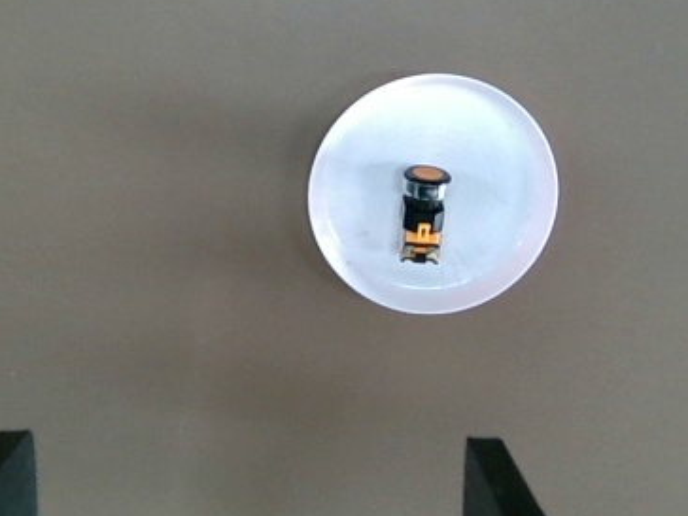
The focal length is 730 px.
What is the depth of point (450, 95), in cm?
53.3
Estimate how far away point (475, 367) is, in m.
0.596
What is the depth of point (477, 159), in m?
0.550
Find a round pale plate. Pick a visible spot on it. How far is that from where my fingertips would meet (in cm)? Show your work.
Where the fingertips would meet: pixel (257, 454), depth ~ 16.4 cm
Round pale plate: pixel (458, 123), depth ~ 54.2 cm
Forward = object depth - fingertip depth = 54.2 - 16.4 = 37.8 cm
Right of the fingertips ~ 12.4 cm
Down from the fingertips ~ -10.8 cm
Distance = sqrt(forward**2 + right**2 + down**2) = sqrt(37.8**2 + 12.4**2 + (-10.8)**2) = 41.2 cm
